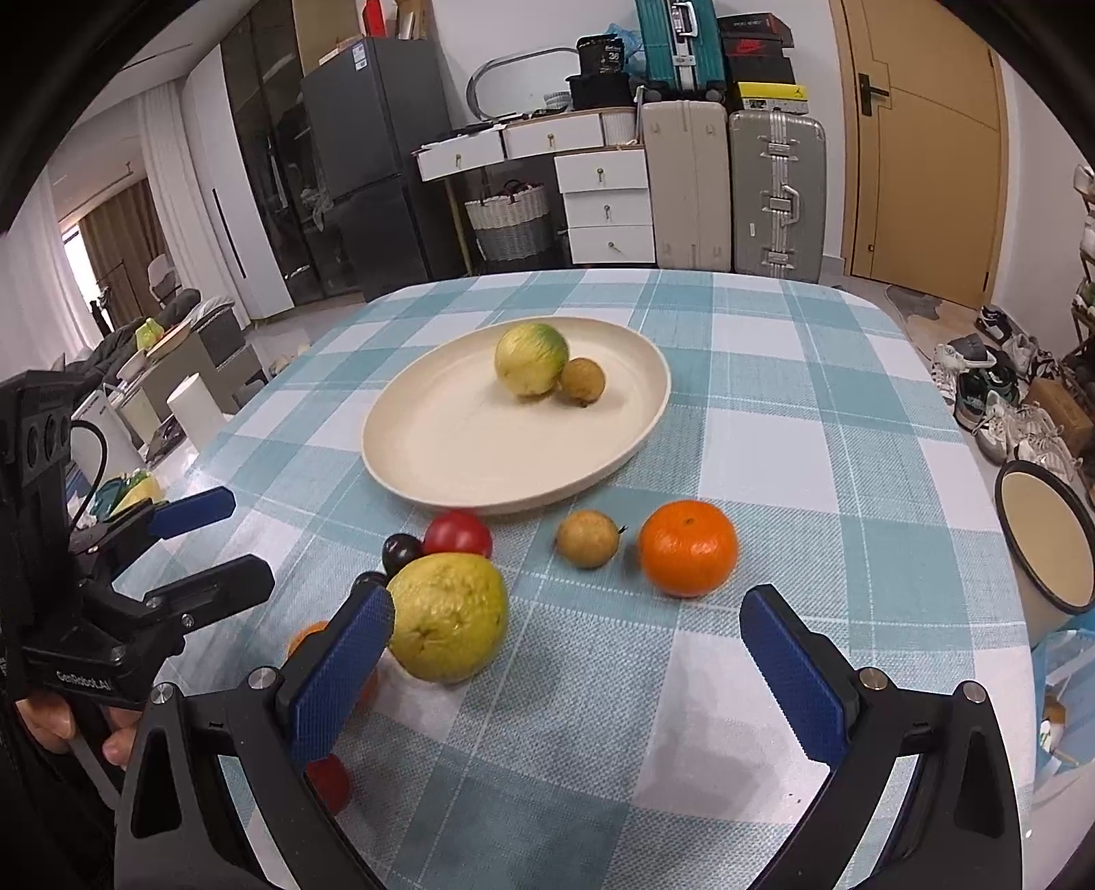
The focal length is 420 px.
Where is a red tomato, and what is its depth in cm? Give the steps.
Pixel: (457, 535)
Edges: (425, 531), (491, 536)
Apparent size = √((491 − 425)² + (536 − 531)²) = 66 px
Actual size ≈ 3.3 cm
Distance = focal length × actual size ÷ apparent size = 420 × 3.3 ÷ 66 = 21.0 cm
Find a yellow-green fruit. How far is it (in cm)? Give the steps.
Pixel: (531, 358)
Edges: (513, 393), (546, 323)
Apparent size = √((546 − 513)² + (393 − 323)²) = 77 px
Actual size ≈ 5.4 cm
Distance = focal length × actual size ÷ apparent size = 420 × 5.4 ÷ 77 = 29.5 cm
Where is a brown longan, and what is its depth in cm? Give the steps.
Pixel: (587, 539)
Edges: (563, 520), (611, 558)
Apparent size = √((611 − 563)² + (558 − 520)²) = 61 px
Actual size ≈ 2.9 cm
Distance = focal length × actual size ÷ apparent size = 420 × 2.9 ÷ 61 = 20.0 cm
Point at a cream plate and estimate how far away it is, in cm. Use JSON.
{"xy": [439, 452], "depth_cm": 27.6}
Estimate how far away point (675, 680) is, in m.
0.16
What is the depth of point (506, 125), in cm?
127.2
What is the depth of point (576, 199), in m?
1.47
